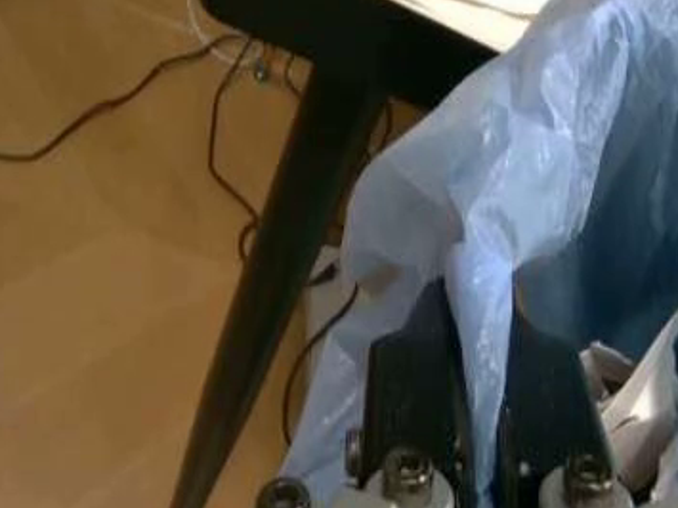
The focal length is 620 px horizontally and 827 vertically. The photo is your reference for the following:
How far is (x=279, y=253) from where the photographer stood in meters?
0.45

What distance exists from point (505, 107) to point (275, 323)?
1.272 feet

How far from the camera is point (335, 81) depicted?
14.40 inches

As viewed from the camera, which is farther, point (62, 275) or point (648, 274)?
point (62, 275)

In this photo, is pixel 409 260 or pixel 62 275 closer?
pixel 409 260

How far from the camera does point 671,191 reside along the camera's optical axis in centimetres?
14.3

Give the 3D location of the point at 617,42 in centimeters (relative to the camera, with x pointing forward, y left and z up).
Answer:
(13.2, -6.1, 3.5)

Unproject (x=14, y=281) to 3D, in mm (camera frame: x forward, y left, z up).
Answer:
(970, 473, -34)

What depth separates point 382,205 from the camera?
5.49 inches

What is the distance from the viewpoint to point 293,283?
18.60 inches

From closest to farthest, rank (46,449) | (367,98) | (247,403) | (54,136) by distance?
(367,98)
(247,403)
(46,449)
(54,136)

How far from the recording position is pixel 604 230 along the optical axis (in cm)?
15.1

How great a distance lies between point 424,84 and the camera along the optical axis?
0.946 feet

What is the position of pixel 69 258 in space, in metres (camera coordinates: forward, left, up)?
(1.007, 0.409, -0.009)

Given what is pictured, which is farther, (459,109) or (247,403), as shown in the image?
(247,403)

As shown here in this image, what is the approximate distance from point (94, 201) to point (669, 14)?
1.04 metres

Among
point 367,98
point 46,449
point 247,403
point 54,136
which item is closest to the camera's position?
point 367,98

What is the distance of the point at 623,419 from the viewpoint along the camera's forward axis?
0.13 m

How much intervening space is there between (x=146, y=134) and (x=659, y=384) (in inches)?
43.74

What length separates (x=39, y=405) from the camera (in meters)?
0.90

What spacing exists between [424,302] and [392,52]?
17.3 cm

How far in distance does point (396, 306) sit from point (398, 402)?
0.130 feet

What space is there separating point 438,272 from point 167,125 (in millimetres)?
1104
